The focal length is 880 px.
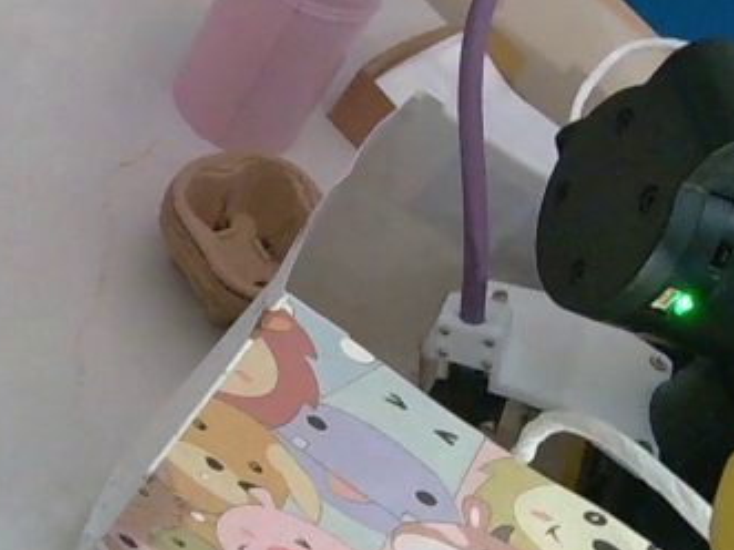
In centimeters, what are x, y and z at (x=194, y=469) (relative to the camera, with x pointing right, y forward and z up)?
(-5.5, 27.8, -6.1)

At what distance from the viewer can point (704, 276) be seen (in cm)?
19.8

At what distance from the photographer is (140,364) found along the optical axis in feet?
1.620

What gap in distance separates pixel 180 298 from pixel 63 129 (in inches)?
5.70

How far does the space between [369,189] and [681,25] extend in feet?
1.957

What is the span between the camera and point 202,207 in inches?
20.50

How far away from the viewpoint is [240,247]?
54.7 cm

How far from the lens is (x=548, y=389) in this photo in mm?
277

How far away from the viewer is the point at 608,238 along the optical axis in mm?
207

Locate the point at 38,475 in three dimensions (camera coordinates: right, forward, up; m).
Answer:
(-0.163, 0.429, -0.100)

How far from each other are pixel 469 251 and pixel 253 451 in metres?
0.087

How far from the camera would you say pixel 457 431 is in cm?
22.7

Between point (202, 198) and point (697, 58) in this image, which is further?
point (202, 198)

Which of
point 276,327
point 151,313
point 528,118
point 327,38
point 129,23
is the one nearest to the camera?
point 276,327

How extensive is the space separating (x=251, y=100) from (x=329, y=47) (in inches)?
2.70

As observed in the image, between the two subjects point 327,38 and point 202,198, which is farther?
point 327,38

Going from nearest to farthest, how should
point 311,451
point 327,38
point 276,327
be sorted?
point 276,327 < point 311,451 < point 327,38

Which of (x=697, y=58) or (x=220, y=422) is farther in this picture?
(x=220, y=422)

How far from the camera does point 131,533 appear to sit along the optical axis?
32.1cm

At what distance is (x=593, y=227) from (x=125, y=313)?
1.163ft

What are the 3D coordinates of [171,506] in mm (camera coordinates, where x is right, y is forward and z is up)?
(-66, 299, -78)

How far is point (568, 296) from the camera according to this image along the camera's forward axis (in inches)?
8.54

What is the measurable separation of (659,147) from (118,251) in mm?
396
